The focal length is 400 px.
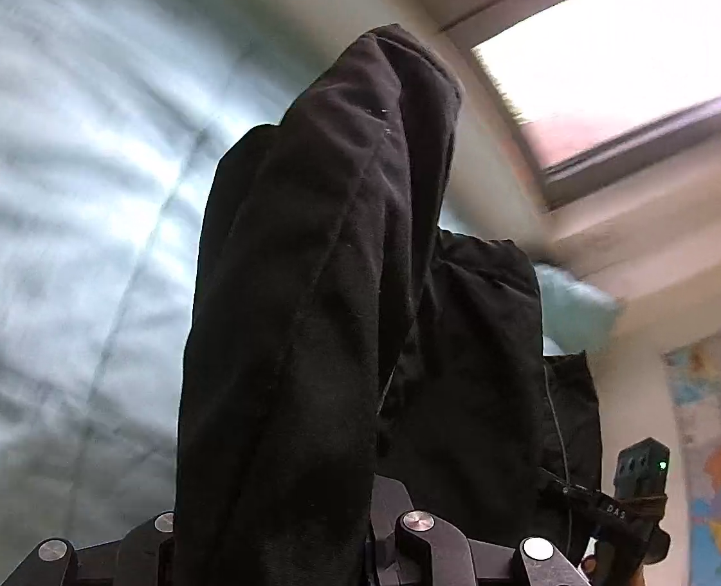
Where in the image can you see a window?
(615,51)

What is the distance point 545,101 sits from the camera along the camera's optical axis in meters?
0.729

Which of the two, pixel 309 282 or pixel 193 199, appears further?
pixel 193 199

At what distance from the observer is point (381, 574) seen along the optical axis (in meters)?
0.063

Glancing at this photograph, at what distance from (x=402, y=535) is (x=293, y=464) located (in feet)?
0.108

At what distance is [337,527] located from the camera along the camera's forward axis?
6.3 centimetres

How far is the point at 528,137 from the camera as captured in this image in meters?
0.806

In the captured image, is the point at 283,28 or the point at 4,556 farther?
the point at 283,28

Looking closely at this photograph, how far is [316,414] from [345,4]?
574mm

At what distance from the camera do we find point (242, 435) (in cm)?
6.2

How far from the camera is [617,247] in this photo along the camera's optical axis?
83.1cm

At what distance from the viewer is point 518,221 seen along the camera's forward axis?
806mm

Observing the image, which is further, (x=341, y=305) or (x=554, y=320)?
(x=554, y=320)

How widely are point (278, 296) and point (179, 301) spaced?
224mm

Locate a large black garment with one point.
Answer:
(307, 366)

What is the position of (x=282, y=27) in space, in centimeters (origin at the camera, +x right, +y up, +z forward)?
(-9.1, 37.8, 44.9)

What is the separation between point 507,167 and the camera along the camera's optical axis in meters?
0.692

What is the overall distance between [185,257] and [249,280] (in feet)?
0.759

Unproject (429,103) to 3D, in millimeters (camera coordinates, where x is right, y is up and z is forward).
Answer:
(28, 73, 137)
